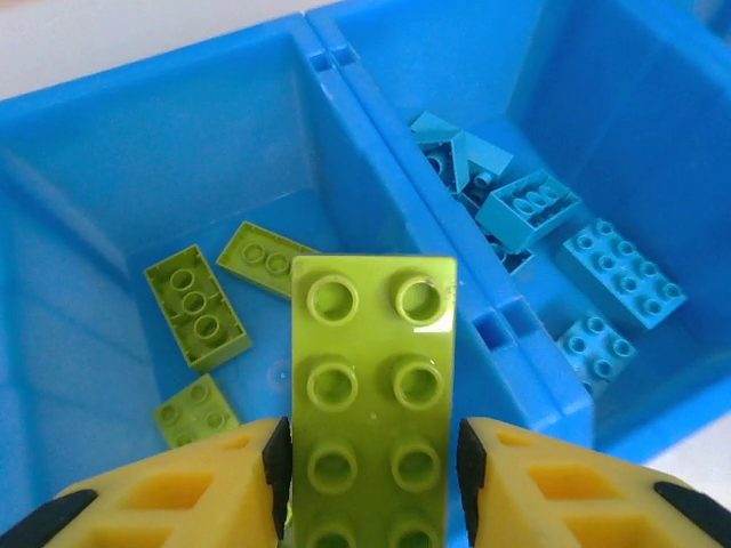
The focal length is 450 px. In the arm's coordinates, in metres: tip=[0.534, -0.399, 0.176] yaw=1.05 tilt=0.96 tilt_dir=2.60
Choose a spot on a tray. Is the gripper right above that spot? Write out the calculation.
Tray: at (137, 115)
Going straight down, the gripper lands at: (373, 440)
Offset right in the picture ≈ -0.102 m
Offset up in the picture ≈ 0.144 m
Picture right, in the arm's axes = (cos(yaw), sin(yaw)) = (cos(1.05), sin(1.05)) = (0.498, 0.867)
Picture up, in the arm's axes = (-sin(yaw), cos(yaw)) = (-0.867, 0.498)
Move = offset right × picture right + offset up × picture up = -0.102 × (0.498, 0.867) + 0.144 × (-0.867, 0.498) = (-0.176, -0.017) m
Goal = tip + move = (0.534, -0.399) + (-0.176, -0.017) = (0.358, -0.416) m
Length of the move = √((-0.176)² + (-0.017)²) = 0.177 m
Lined up (within 0.02 m)? 0.177 ≥ 0.02, so no
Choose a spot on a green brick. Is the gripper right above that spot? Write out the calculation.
Green brick: at (374, 388)
Going straight down, the gripper lands at: (373, 440)
Offset right in the picture ≈ 0.000 m
Offset up in the picture ≈ 0.007 m
Picture right, in the arm's axes = (cos(yaw), sin(yaw)) = (cos(1.05), sin(1.05)) = (0.498, 0.867)
Picture up, in the arm's axes = (-sin(yaw), cos(yaw)) = (-0.867, 0.498)
Move = offset right × picture right + offset up × picture up = 0.000 × (0.498, 0.867) + 0.007 × (-0.867, 0.498) = (-0.006, 0.003) m
Goal = tip + move = (0.534, -0.399) + (-0.006, 0.003) = (0.528, -0.396) m
Length of the move = √((-0.006)² + 0.003²) = 0.007 m
Lined up (within 0.02 m)? 0.007 < 0.02, so yes
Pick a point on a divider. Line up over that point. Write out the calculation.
Divider: at (388, 216)
Going straight down, the gripper lands at: (373, 440)
Offset right in the picture ≈ 0.008 m
Offset up in the picture ≈ 0.085 m
Picture right, in the arm's axes = (cos(yaw), sin(yaw)) = (cos(1.05), sin(1.05)) = (0.498, 0.867)
Picture up, in the arm's axes = (-sin(yaw), cos(yaw)) = (-0.867, 0.498)
Move = offset right × picture right + offset up × picture up = 0.008 × (0.498, 0.867) + 0.085 × (-0.867, 0.498) = (-0.070, 0.049) m
Goal = tip + move = (0.534, -0.399) + (-0.070, 0.049) = (0.464, -0.350) m
Length of the move = √((-0.070)² + 0.049²) = 0.085 m
Lined up already (within 0.02 m)? 0.085 ≥ 0.02, so no
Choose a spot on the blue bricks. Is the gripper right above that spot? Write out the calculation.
Blue bricks: at (623, 274)
Going straight down, the gripper lands at: (373, 440)
Offset right in the picture ≈ 0.141 m
Offset up in the picture ≈ 0.103 m
Picture right, in the arm's axes = (cos(yaw), sin(yaw)) = (cos(1.05), sin(1.05)) = (0.498, 0.867)
Picture up, in the arm's axes = (-sin(yaw), cos(yaw)) = (-0.867, 0.498)
Move = offset right × picture right + offset up × picture up = 0.141 × (0.498, 0.867) + 0.103 × (-0.867, 0.498) = (-0.019, 0.174) m
Goal = tip + move = (0.534, -0.399) + (-0.019, 0.174) = (0.515, -0.225) m
Length of the move = √((-0.019)² + 0.174²) = 0.175 m
Lined up (within 0.02 m)? 0.175 ≥ 0.02, so no
